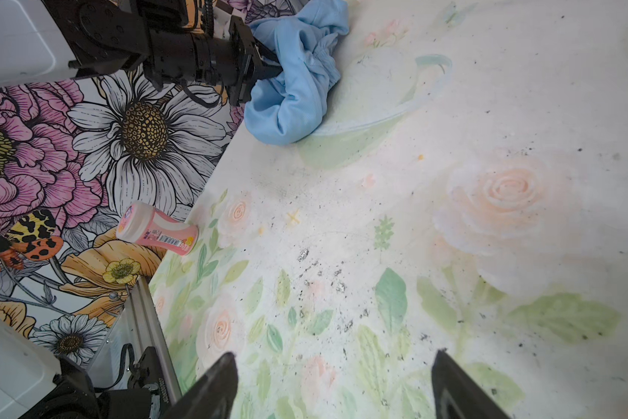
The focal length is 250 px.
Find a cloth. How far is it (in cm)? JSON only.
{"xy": [286, 107], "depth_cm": 35.6}
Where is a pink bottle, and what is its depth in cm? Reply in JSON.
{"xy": [146, 226], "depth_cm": 41.0}
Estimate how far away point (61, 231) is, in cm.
46.3
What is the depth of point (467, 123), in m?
0.25
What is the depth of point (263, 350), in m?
0.29
